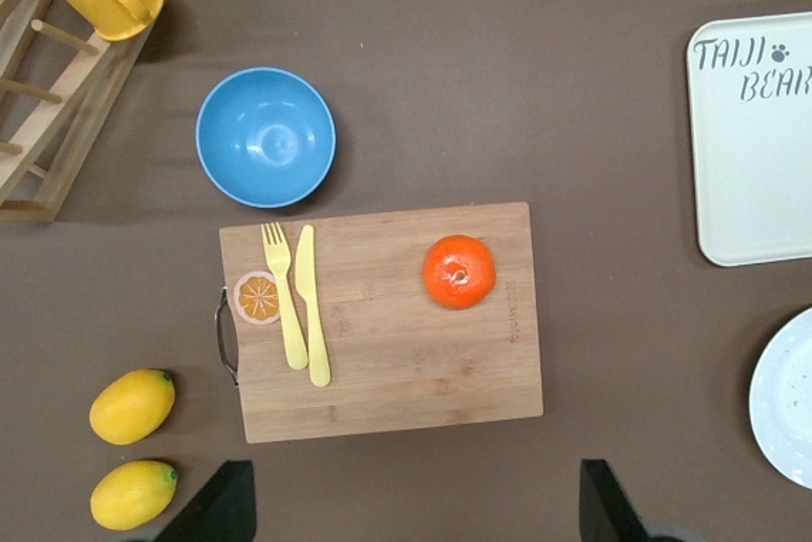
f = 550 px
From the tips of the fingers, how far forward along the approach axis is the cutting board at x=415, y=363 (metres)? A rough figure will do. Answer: 0.43 m from the fingertips.
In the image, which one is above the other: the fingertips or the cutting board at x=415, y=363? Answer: In the image, the cutting board at x=415, y=363 is above the fingertips.
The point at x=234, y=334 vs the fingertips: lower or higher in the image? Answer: The point at x=234, y=334 is higher in the image.
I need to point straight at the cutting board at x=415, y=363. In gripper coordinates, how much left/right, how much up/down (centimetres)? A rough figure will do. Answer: Move the gripper 3 cm to the left and 8 cm down.
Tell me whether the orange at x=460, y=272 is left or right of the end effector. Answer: It's right for the orange at x=460, y=272.
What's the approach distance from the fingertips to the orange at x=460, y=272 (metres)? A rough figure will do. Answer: About 0.38 m.
